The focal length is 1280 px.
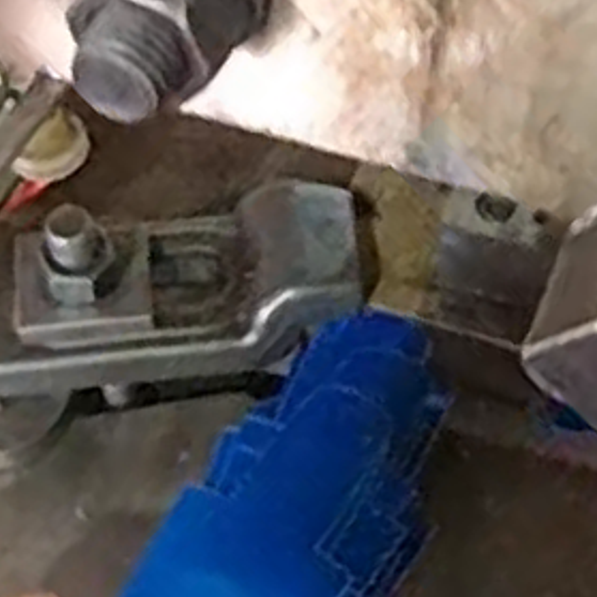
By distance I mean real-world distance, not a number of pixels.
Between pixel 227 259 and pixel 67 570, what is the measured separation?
0.515ft

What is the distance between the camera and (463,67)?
30.9cm

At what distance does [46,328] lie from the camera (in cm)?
53.9

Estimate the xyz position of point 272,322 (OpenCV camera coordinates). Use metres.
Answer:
(-0.011, 0.010, 0.542)

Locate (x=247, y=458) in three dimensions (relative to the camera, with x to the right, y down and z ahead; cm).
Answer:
(-2.0, 6.4, 50.3)

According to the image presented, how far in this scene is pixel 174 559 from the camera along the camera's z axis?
47.7cm

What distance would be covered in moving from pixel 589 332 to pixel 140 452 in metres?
0.394

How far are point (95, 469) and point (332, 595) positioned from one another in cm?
17.4

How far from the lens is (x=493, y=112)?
1.038 ft

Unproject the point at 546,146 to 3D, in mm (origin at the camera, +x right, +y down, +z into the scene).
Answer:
(61, -37, 318)

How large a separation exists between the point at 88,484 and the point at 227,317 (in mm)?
115

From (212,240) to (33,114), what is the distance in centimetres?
11.6

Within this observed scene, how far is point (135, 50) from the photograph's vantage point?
297mm

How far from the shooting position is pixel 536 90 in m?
0.307

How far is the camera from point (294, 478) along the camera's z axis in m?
0.494

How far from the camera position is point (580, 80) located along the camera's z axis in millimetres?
297

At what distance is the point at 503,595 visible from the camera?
0.550 m
